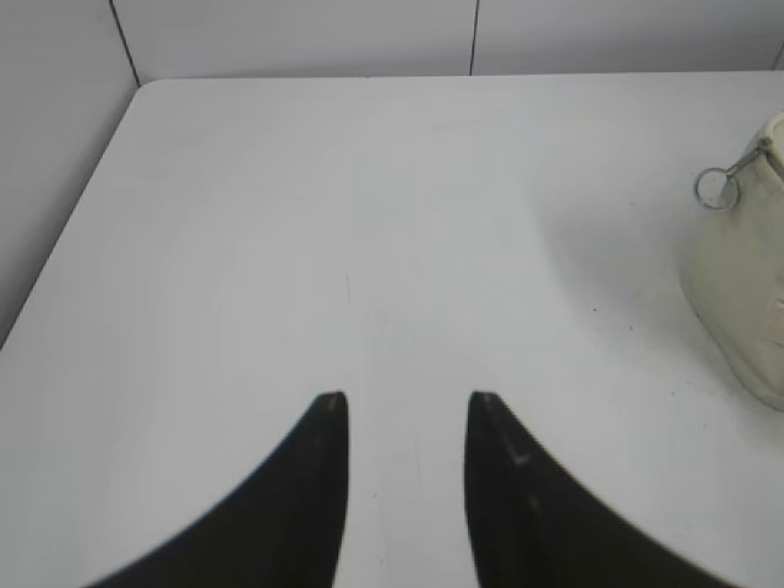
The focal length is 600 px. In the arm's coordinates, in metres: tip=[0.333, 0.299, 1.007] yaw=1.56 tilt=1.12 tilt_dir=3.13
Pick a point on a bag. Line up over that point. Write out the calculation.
Bag: pixel (746, 276)
Going straight down, the gripper lands: below the image
Offset right in the image: about 0.222 m
Offset up in the image: about 0.204 m
Image right, in the arm's axes = (cos(yaw), sin(yaw)) = (cos(1.56), sin(1.56)) = (0.011, 1.000)
Image up, in the arm's axes = (-sin(yaw), cos(yaw)) = (-1.000, 0.011)
Move = offset right * image right + offset up * image up = 0.222 * (0.011, 1.000) + 0.204 * (-1.000, 0.011) = (-0.202, 0.224) m
Target = tip + move = (0.333, 0.299) + (-0.202, 0.224) = (0.131, 0.523) m
Length of the move = sqrt((-0.202)^2 + 0.224^2) = 0.302 m
Lined up to begin with (within 0.02 m)? 0.302 >= 0.02, so no
